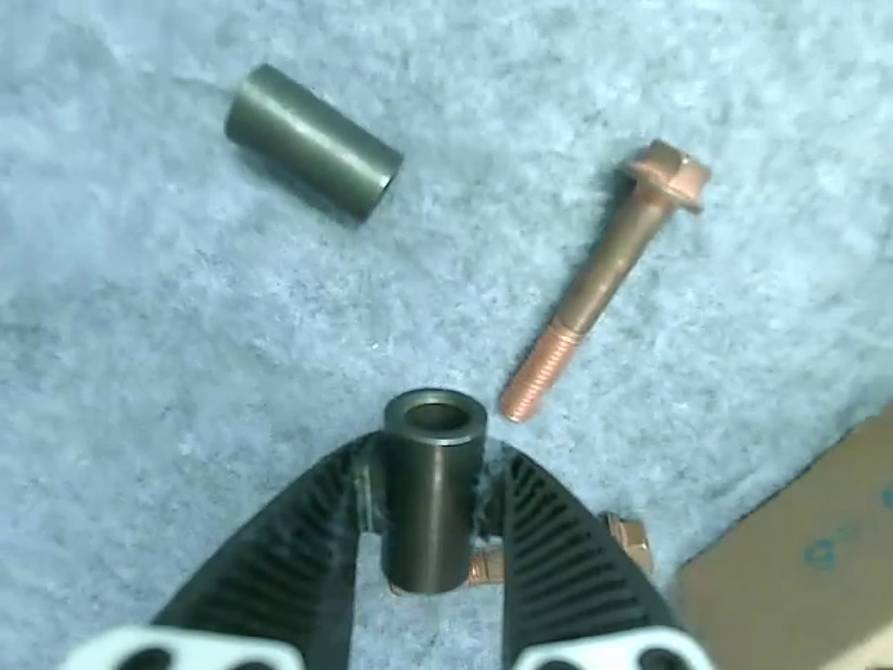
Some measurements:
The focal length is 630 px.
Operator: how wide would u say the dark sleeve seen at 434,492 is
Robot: 18 millimeters
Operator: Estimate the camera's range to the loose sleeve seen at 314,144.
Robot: 131 millimeters
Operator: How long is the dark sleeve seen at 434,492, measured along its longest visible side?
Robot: 38 millimeters
